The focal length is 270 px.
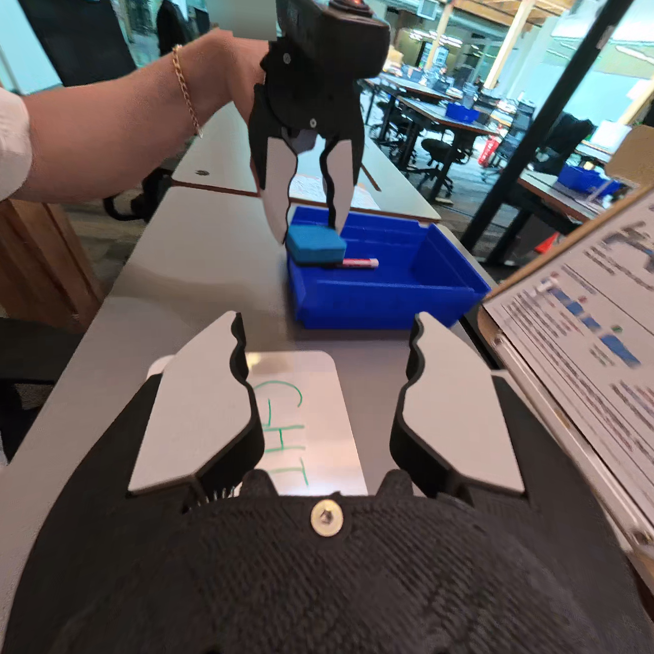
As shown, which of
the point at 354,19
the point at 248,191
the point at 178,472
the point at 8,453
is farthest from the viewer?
the point at 248,191

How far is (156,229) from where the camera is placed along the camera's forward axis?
1.703ft

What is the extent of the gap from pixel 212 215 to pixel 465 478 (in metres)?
0.663

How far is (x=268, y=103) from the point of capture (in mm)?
214

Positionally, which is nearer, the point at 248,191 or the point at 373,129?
the point at 248,191

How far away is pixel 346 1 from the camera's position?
0.445 ft

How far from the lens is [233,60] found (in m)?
0.239

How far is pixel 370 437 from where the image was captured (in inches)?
12.89

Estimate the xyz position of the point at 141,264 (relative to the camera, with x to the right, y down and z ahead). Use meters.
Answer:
(-0.301, -0.101, 0.446)

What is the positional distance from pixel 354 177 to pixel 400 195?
0.746 meters

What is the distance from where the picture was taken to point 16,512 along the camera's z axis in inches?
8.67

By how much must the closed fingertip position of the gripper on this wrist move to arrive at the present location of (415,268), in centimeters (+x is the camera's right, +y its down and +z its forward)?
(19.3, -11.9, 45.2)

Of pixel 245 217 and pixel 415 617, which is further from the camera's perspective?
pixel 245 217

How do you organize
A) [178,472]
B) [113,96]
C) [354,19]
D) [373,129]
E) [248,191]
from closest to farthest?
[178,472] < [354,19] < [113,96] < [248,191] < [373,129]

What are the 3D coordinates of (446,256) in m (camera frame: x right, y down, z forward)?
(0.224, -0.132, 0.515)

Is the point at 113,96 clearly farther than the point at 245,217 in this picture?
No

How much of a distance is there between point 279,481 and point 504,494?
0.857 feet

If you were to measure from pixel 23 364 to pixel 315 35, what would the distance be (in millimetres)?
481

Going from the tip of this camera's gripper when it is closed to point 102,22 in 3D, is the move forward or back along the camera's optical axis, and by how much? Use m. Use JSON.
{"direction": "forward", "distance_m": 0.851}

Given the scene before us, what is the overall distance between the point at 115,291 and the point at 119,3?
639.2 centimetres

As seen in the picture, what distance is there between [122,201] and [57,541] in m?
2.232

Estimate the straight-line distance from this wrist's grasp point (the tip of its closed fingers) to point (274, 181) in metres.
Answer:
0.164

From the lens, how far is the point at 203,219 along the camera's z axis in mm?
578

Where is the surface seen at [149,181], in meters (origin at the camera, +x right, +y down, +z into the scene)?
(-0.669, -0.547, 1.032)

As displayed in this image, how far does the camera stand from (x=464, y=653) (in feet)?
0.120

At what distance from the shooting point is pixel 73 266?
81.3 centimetres

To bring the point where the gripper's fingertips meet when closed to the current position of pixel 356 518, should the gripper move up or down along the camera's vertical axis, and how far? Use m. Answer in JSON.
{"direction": "down", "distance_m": 0.042}
